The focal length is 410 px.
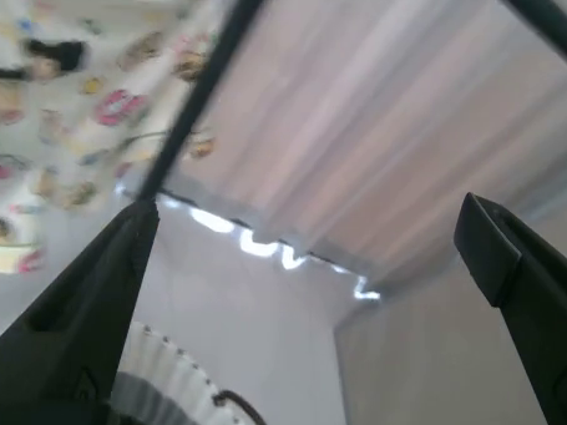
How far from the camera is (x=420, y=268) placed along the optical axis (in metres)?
1.616

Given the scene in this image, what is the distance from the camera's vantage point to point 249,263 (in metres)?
1.493

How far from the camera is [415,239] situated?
5.213 feet

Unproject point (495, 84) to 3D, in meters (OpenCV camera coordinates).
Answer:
(0.569, -0.345, 1.084)

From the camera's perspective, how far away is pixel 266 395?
121.6 cm

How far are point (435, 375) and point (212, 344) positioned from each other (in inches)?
25.79

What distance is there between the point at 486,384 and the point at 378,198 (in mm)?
654

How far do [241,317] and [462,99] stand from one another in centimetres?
93.9

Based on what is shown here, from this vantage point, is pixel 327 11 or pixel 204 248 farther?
pixel 204 248

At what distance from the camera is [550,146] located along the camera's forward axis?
1.239 m

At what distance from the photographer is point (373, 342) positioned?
1.365 m

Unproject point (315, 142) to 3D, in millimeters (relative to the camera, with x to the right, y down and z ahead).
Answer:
(101, -218, 1266)

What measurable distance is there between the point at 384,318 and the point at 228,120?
32.83 inches

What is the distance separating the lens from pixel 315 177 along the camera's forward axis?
1359mm

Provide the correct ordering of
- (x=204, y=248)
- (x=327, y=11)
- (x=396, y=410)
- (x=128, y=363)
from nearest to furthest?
(x=128, y=363)
(x=327, y=11)
(x=396, y=410)
(x=204, y=248)

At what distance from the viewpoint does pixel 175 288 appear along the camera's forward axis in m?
1.255

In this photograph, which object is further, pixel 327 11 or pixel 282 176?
pixel 282 176

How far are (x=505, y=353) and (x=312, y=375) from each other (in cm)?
60.8

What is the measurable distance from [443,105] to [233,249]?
0.844 meters

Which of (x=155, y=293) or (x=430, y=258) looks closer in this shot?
(x=155, y=293)

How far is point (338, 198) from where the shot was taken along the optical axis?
4.676ft

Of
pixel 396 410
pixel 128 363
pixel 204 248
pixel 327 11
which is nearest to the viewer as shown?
pixel 128 363

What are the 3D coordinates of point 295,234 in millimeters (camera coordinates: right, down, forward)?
(49, 89, 1599)
